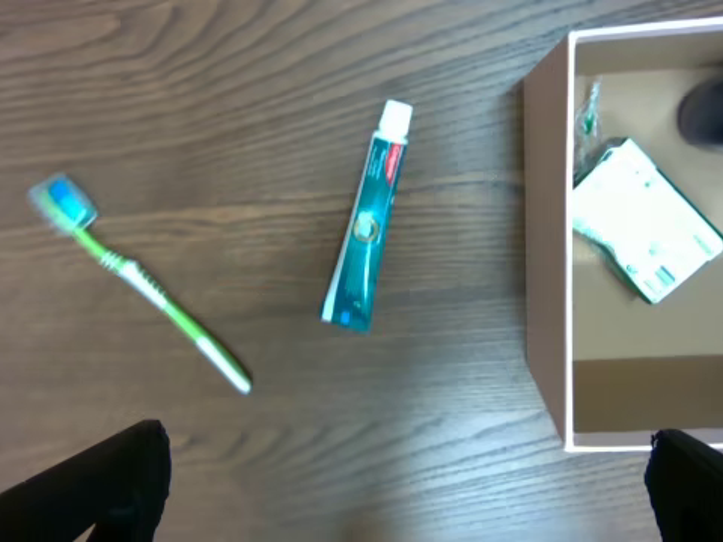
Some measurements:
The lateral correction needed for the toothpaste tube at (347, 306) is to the left.
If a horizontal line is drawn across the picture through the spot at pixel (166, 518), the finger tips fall above it.
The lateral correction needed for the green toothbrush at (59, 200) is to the left.
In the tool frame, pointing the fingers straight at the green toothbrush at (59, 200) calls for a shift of 22.5 centimeters left and 2.3 centimeters down.
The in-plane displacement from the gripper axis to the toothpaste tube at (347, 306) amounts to 4.1 centimeters left and 8.6 centimeters down.
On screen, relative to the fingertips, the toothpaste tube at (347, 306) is higher.
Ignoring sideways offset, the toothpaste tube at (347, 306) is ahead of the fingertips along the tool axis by 20.2 centimeters.
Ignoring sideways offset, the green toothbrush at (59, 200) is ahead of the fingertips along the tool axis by 22.7 centimeters.
